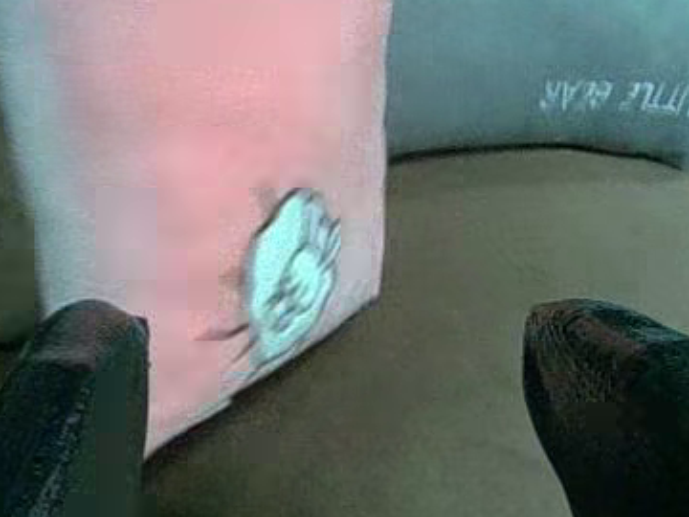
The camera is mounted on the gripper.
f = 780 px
> For this photo, is the spot at pixel (x=550, y=280) or the spot at pixel (x=621, y=420) closer to the camera?
The spot at pixel (x=621, y=420)
> How far back from the lens is the spot at pixel (x=370, y=322)? Answer in meters. Roughly is fine.
About 0.51 m
> Find the depth of the spot at pixel (x=437, y=445). Answer in meters. Roughly is fine.
About 0.48 m
> I'm trying to tell which is farther from the camera, the spot at pixel (x=420, y=456) or the spot at pixel (x=605, y=200).
The spot at pixel (x=605, y=200)
